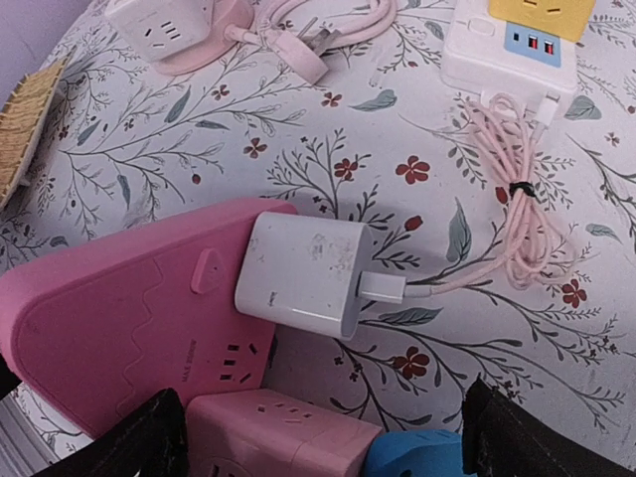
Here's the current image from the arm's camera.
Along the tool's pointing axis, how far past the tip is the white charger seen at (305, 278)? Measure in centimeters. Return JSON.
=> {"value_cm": 3.4}
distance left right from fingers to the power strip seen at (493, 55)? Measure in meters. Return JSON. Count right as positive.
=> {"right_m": 0.091}
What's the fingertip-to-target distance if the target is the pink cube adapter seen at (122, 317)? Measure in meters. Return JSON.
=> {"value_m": 0.063}
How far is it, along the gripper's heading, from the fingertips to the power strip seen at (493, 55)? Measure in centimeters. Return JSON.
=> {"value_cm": 11.0}
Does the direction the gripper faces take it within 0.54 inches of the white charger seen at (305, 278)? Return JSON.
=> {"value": false}
